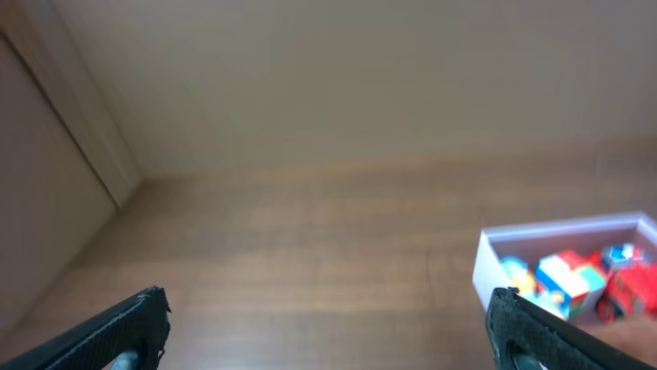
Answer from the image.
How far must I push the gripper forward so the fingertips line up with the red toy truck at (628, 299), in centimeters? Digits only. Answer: 19.5
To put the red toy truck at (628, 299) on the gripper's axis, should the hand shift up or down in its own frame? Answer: down
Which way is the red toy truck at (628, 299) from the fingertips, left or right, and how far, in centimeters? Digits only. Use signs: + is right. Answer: 32.2
